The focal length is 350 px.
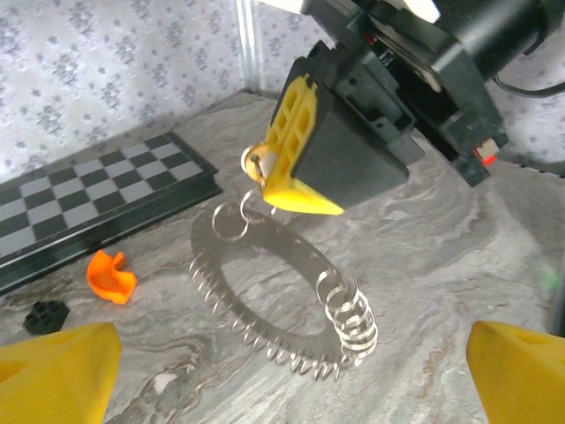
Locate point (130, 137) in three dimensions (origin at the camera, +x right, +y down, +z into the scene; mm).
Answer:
(-320, -154, 705)

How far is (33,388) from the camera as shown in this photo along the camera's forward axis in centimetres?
6.5

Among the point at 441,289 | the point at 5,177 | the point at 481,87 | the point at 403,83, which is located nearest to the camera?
the point at 481,87

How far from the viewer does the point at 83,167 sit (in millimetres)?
564

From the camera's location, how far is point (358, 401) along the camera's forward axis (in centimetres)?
31.4

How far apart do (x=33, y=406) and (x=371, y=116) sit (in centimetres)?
13.6

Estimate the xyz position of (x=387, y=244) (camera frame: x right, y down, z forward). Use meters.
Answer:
(0.133, 0.042, 0.459)

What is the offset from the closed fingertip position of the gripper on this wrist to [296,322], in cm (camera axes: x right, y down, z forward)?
(0.9, 8.5, 28.5)

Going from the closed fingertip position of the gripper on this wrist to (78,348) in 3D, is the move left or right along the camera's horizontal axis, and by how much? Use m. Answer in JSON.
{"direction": "left", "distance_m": 0.049}

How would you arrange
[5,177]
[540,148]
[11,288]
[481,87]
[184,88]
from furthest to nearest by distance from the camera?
[184,88] > [540,148] > [5,177] > [11,288] > [481,87]

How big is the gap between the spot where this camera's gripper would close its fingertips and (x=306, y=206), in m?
0.084

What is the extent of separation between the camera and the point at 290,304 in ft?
1.300

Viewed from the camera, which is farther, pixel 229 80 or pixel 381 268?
pixel 229 80

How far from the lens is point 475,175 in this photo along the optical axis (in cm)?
13.8

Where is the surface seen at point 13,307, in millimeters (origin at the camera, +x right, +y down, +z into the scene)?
(-326, 114, 409)

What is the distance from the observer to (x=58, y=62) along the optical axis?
1.823 feet

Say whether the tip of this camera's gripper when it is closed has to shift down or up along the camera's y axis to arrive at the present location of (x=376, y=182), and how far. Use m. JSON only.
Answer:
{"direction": "up", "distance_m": 0.049}

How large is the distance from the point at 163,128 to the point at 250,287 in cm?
49.9

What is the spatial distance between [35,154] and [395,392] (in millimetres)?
639

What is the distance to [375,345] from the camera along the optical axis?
35.2cm

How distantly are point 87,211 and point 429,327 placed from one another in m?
0.459

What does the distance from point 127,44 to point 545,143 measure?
776mm

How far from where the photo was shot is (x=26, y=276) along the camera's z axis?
43.3 cm

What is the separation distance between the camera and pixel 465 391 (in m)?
0.316

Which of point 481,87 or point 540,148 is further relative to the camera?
point 540,148

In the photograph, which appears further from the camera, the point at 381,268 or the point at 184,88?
the point at 184,88

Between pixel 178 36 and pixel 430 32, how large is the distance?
0.733 m
